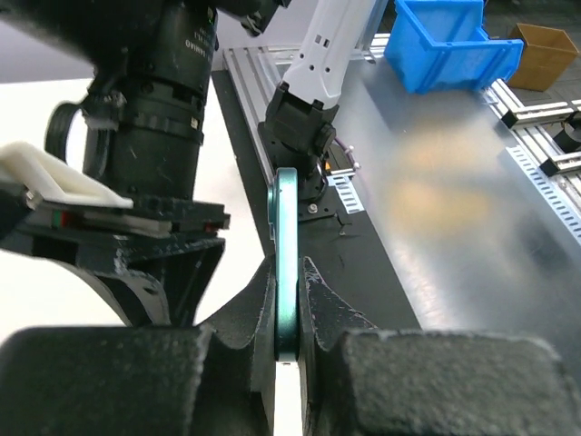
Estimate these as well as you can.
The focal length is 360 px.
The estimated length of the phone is 7 cm.
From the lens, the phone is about 12 cm away.
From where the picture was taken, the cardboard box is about 234 cm away.
